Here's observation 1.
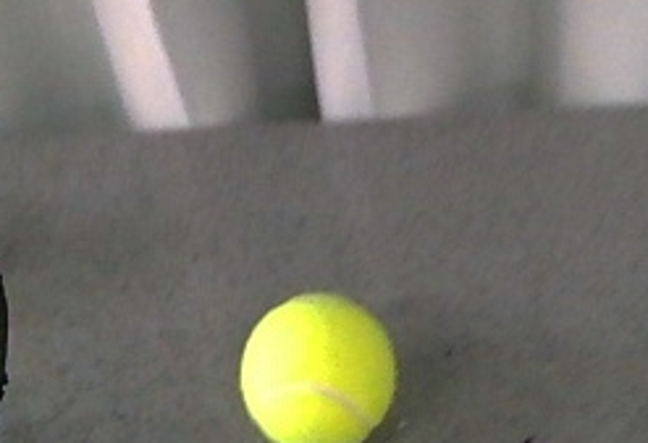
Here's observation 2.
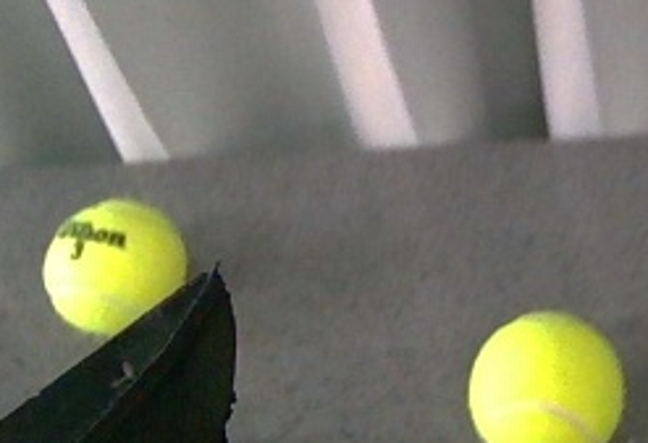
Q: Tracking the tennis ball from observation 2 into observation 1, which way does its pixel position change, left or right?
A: Left.
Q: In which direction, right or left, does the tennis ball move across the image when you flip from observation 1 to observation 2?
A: Right.
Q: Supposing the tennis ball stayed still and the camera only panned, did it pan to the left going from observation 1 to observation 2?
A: Yes.
